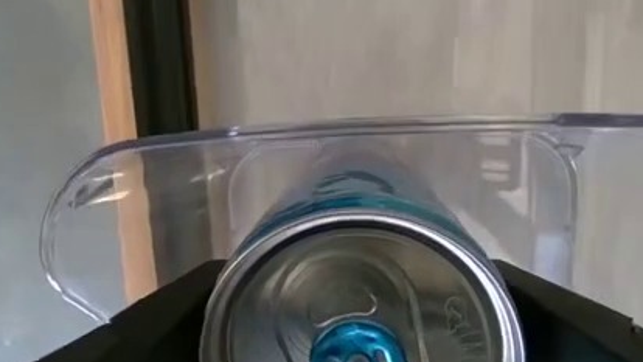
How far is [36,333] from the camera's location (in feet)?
0.803

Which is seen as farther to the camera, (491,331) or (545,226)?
(545,226)

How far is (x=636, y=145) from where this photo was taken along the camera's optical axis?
0.624 feet

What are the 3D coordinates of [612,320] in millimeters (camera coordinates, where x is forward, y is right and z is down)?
(76, 44, 21)

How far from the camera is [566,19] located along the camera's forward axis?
18.4cm

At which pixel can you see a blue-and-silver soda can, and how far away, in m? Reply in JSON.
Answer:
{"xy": [357, 356], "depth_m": 0.074}

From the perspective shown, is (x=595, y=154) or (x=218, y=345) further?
(x=595, y=154)

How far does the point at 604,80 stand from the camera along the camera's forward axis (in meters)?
0.187

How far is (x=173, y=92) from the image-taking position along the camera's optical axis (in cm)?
20.6

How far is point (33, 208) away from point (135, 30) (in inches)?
3.96

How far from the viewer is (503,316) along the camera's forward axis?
75 mm

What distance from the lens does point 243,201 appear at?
0.212 meters

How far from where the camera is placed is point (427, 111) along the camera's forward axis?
0.198m

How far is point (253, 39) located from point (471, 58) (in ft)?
0.277

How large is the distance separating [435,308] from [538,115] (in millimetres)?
140

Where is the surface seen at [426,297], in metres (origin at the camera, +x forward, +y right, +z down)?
(0.077, 0.016, 0.018)

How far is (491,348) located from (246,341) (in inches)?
1.49

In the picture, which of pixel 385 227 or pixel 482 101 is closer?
pixel 385 227
